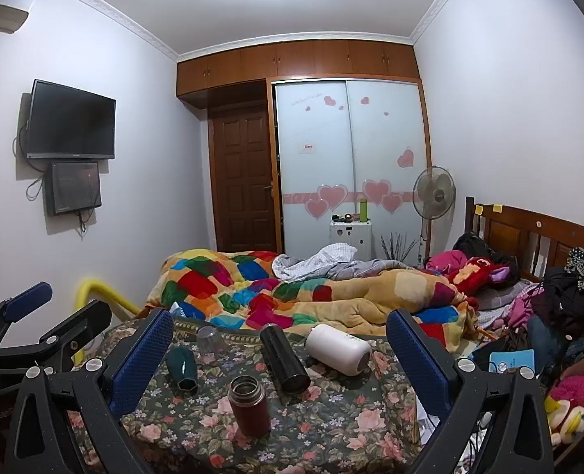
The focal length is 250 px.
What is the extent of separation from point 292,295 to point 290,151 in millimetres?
1620

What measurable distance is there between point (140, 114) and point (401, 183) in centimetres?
239.2

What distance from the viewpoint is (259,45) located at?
2014 millimetres

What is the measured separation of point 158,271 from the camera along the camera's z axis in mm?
1987

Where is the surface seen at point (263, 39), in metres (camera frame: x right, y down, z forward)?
(-0.250, -1.988, 1.963)

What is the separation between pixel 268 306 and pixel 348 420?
588mm

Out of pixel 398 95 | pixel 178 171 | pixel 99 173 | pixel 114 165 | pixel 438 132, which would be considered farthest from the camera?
pixel 178 171

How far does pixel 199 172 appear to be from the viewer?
2.855m

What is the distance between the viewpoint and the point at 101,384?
5.9cm

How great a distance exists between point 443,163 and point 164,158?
2532 millimetres

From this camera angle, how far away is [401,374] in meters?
0.501

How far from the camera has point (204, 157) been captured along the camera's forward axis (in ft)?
9.589

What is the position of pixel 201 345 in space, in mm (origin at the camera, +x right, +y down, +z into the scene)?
(-208, 252, 525)

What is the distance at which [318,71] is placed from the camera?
2.038 m

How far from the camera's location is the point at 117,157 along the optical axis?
1.433 metres

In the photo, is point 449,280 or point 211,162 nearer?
point 449,280

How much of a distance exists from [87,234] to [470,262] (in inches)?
83.02

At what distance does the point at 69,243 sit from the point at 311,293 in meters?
1.335

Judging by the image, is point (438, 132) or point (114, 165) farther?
point (438, 132)

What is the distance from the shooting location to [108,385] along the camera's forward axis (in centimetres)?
6.0

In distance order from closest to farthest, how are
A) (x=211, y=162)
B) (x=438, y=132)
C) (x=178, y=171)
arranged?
(x=438, y=132), (x=178, y=171), (x=211, y=162)

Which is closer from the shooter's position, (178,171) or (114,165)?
(114,165)

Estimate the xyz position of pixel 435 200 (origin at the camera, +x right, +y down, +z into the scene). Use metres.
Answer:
(1.099, -0.276, 1.709)
